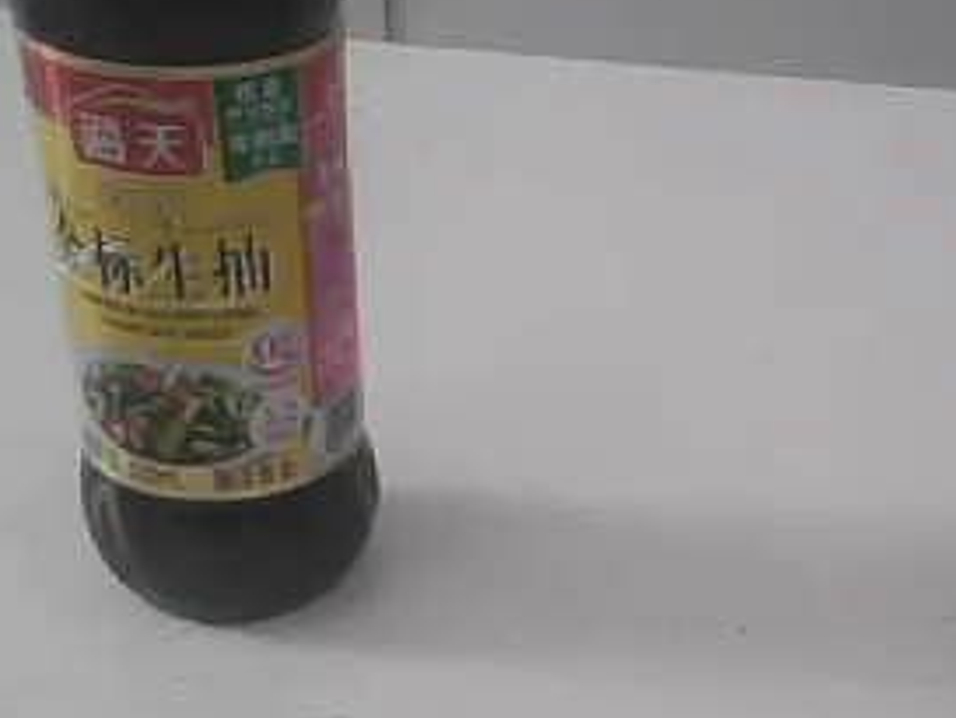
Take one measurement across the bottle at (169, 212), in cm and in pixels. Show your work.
True size ≈ 5.8 cm
Endpoints: (51, 218), (352, 204)
Size in pixels = √((352 - 51)² + (218 - 204)²) = 301 px
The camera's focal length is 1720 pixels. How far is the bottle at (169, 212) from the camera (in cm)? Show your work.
Distance from the camera = focal length × true size / size in pixels = 1720 × 5.8 / 301 = 33.1 cm
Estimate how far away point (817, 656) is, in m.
0.399
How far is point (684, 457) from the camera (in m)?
0.465
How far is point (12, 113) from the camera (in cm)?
62.8
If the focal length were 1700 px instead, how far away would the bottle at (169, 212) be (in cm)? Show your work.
Distance from the camera = focal length × true size / size in pixels = 1700 × 5.8 / 301 = 32.8 cm
